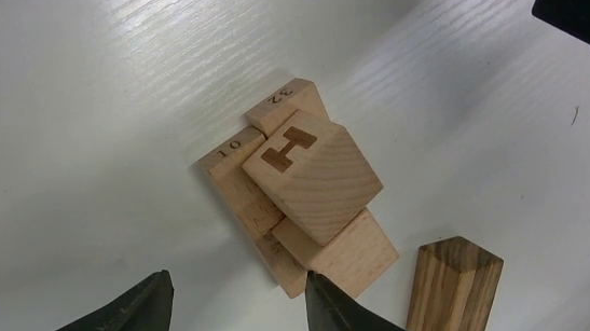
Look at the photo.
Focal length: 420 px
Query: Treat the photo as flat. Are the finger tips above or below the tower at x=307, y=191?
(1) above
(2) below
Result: 2
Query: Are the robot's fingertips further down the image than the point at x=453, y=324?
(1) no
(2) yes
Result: 1
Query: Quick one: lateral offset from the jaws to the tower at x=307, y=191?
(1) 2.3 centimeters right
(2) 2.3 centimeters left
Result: 1
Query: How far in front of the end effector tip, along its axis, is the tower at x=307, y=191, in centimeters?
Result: 1.2 centimeters
